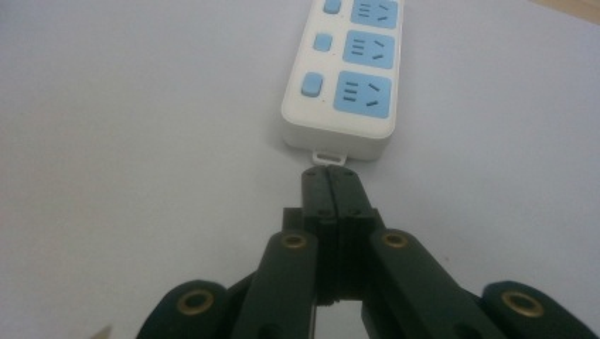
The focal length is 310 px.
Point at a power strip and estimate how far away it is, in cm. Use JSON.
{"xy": [340, 99], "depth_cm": 19.3}
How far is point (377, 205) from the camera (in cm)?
19.3
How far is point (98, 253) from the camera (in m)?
0.173
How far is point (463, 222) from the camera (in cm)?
19.0
